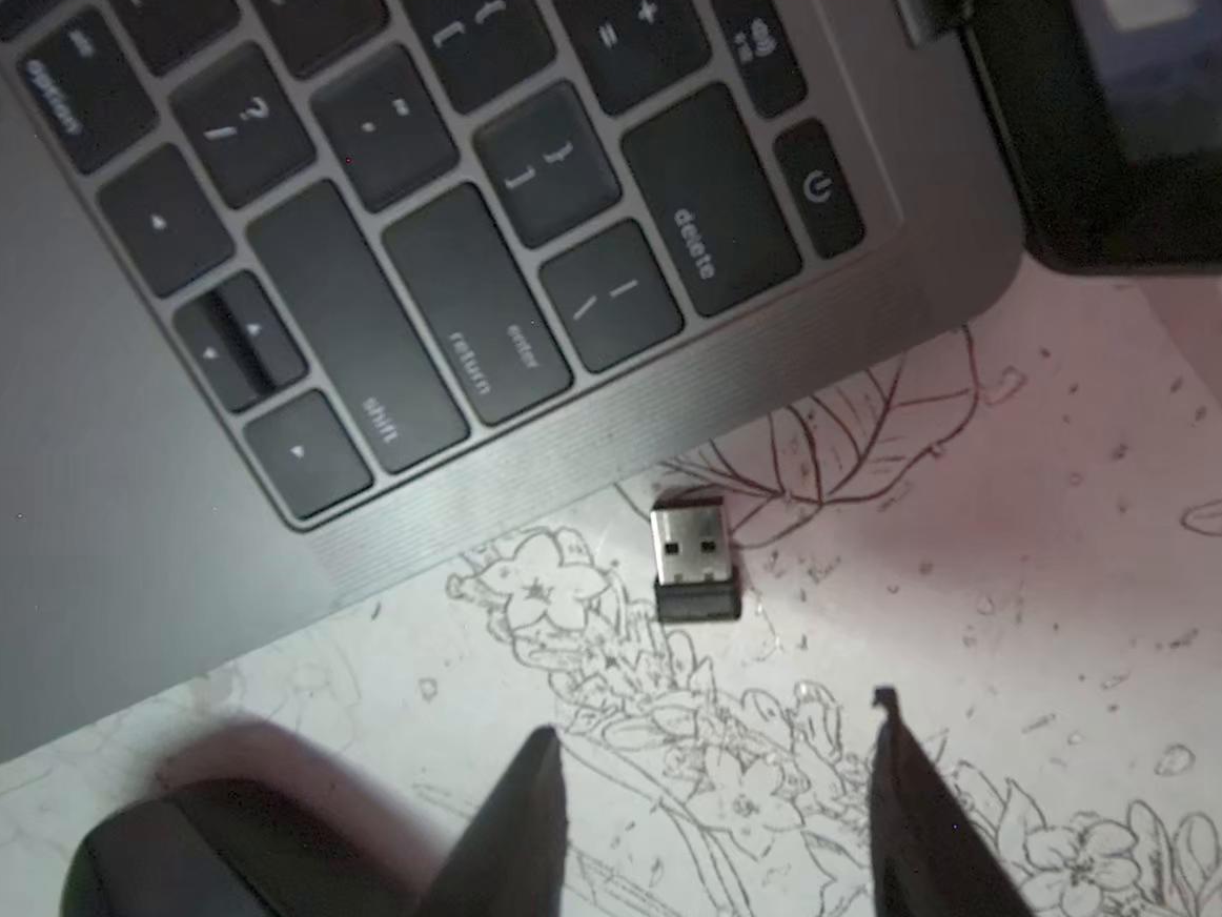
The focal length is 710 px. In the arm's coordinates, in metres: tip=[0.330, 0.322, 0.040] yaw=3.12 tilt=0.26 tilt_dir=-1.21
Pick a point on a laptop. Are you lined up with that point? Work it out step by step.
Laptop: at (344, 135)
Going straight down, the gripper lands at: (736, 636)
Gap right in the picture: about -0.057 m
Gap up in the picture: about 0.077 m
Picture right, in the arm's axes = (cos(yaw), sin(yaw)) = (cos(3.12), sin(3.12)) = (-1.000, 0.022)
Picture up, in the arm's axes = (-sin(yaw), cos(yaw)) = (-0.022, -1.000)
Move = gap right * picture right + gap up * picture up = -0.057 * (-1.000, 0.022) + 0.077 * (-0.022, -1.000) = (0.055, -0.078) m
New position = tip + move = (0.330, 0.322) + (0.055, -0.078) = (0.385, 0.244) m
Length of the move = sqrt(0.055^2 + (-0.078)^2) = 0.095 m
Lined up (within 0.02 m)? 0.095 >= 0.02, so no
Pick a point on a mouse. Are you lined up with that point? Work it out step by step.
Mouse: at (224, 907)
Going straight down, the gripper lands at: (736, 636)
Gap right in the picture: about -0.091 m
Gap up in the picture: about -0.047 m
Picture right, in the arm's axes = (cos(yaw), sin(yaw)) = (cos(3.12), sin(3.12)) = (-1.000, 0.022)
Picture up, in the arm's axes = (-sin(yaw), cos(yaw)) = (-0.022, -1.000)
Move = gap right * picture right + gap up * picture up = -0.091 * (-1.000, 0.022) + (-0.047) * (-0.022, -1.000) = (0.092, 0.045) m
New position = tip + move = (0.330, 0.322) + (0.092, 0.045) = (0.422, 0.367) m
Length of the move = sqrt(0.092^2 + 0.045^2) = 0.102 m
Lined up (within 0.02 m)? 0.102 >= 0.02, so no
